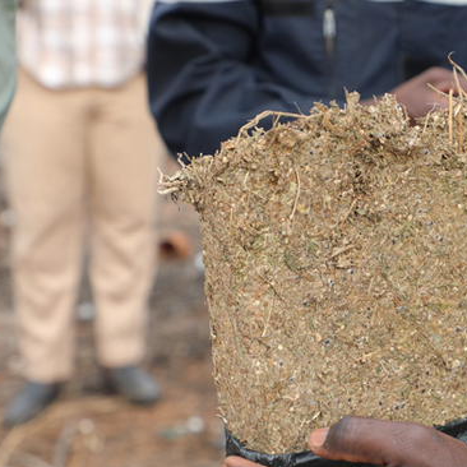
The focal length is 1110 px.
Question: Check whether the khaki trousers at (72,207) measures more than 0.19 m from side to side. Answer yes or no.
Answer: Yes.

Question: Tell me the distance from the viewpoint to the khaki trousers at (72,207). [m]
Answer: 3.07 m.

